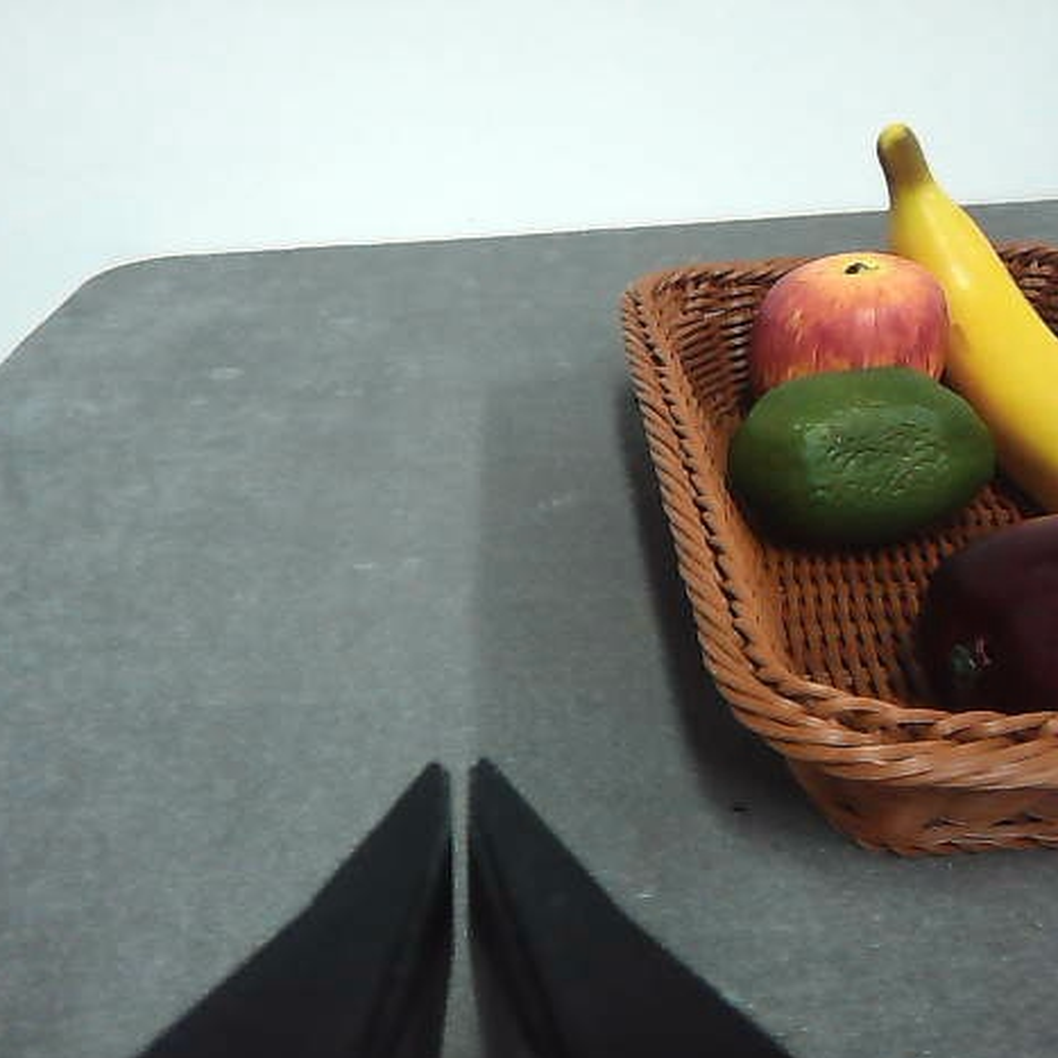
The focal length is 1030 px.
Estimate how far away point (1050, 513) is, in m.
0.333
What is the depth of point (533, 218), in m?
0.705
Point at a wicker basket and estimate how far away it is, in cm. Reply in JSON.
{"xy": [803, 628], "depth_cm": 31.1}
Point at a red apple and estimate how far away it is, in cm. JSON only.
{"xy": [848, 311], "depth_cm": 36.0}
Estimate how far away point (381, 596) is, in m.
0.358
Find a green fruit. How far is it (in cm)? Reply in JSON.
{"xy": [855, 454], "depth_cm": 31.5}
